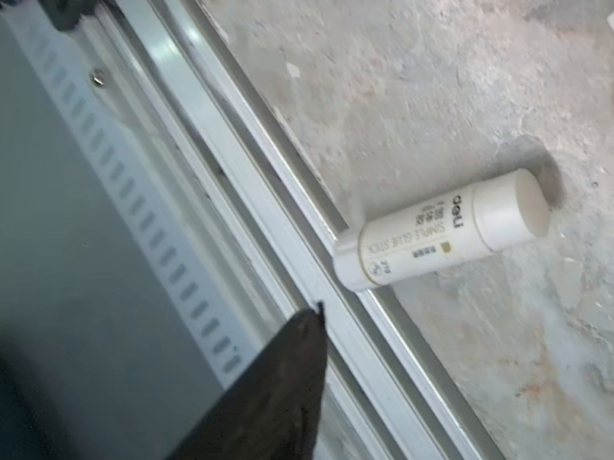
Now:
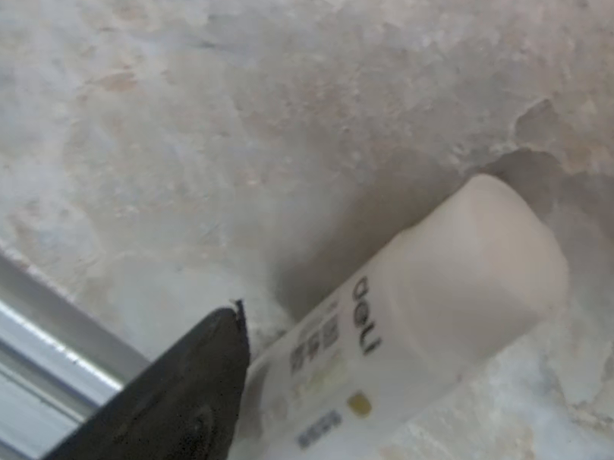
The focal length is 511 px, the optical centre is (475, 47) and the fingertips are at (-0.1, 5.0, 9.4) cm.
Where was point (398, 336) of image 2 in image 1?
[472, 225]
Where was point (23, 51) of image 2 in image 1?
[339, 79]
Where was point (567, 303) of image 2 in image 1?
[555, 230]
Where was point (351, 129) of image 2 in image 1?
[452, 119]
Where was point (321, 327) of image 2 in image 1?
[434, 210]
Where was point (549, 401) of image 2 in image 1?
[552, 305]
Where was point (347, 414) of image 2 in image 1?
[439, 249]
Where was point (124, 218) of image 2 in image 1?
[361, 158]
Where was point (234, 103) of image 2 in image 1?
[408, 104]
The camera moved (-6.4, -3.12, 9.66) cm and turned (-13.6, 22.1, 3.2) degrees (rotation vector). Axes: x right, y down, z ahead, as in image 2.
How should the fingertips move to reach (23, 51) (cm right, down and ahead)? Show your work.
Same point in image 1: (339, 79)
Lens distortion: small
Corrected for the turn = (339, 79) rotated by (13.6, -22.1, -3.2) degrees = (84, -35)
Disparity in y = -35 - 51 = -86 px
Pixels from centre = -35 - 47 = -82 px
Depth = (focal length * move down - pixels from centre * move ahead) / disparity = (511 * (-3.12) - (-82) * 9.66) / (-86) = (-1594.32 - (-792.12)) / (-86) = -802.2 / (-86) = 9.3 cm
Right of the camera = (x - centre x) * depth / focal length = (23 - 475) * 9.3 / 511 = -8.2 cm
Down from the camera = (y - centre y) * depth / focal length = (51 - 47) * 9.3 / 511 = 0.1 cm
From the fingertips = (right, down, depth) - fingertips = (-8.2, 0.1, 9.3) - (-0.1, 5.0, 9.4) = (-8.1, -4.9, -0.1) cm
Would the fingertips close on that exact spot? no
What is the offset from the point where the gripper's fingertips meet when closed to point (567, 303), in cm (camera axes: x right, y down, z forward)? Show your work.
Same point in image 1: (555, 230)
Lens distortion: small
Corrected for the turn = (555, 230) rotated by (13.6, -22.1, -3.2) degrees = (362, 103)
Disparity in x = 362 - 567 = -205 px
Pixels from centre = 362 - 475 = -113 px
Depth = (focal length * move right - pixels from centre * move ahead) / disparity = (511 * (-6.4) - (-113) * 9.66) / (-205) = (-3270.4 - (-1091.58)) / (-205) = -2178.82 / (-205) = 10.6 cm
Right of the camera ~ 1.9 cm
Down from the camera ~ 4.9 cm
From the fingertips = (right, down, depth) - fingertips = (1.9, 4.9, 10.6) - (-0.1, 5.0, 9.4) = (2.0, -0.1, 1.2) cm
Would the fingertips close on that exact spot? maybe
